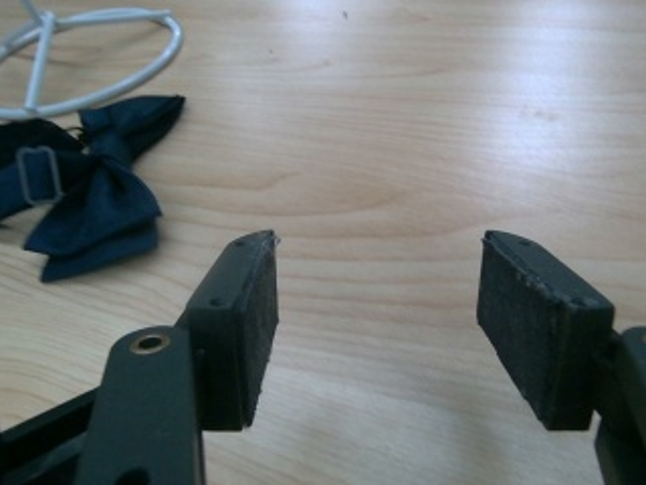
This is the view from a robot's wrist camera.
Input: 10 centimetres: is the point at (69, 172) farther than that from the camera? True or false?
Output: true
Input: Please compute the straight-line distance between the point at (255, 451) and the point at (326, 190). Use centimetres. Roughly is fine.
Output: 10
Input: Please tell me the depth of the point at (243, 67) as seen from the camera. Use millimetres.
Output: 265
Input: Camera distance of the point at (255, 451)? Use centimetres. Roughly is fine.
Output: 12
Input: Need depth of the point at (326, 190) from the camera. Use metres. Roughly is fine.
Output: 0.19
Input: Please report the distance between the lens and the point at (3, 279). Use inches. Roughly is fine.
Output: 7
